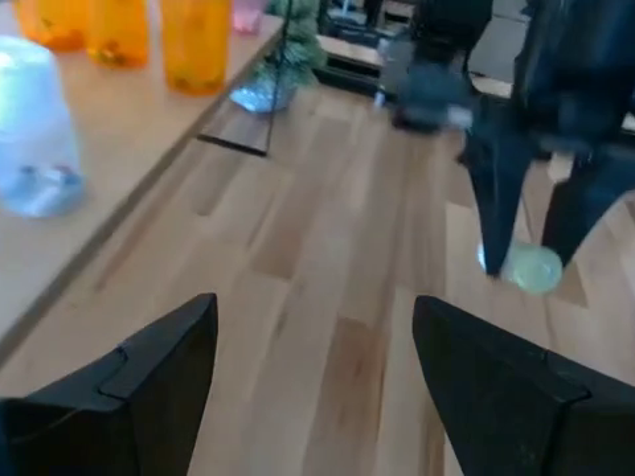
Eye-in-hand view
To land the fingertips on the bottle seen at [118, 32], translate the gripper 115 mm to the left, 88 mm up and 197 mm forward.
Counting only the direction the gripper points, the white cap seen at [4, 68] is ahead of the jaw tips by 54 mm.
Measured against the claw, the white cap seen at [4, 68] lies left.
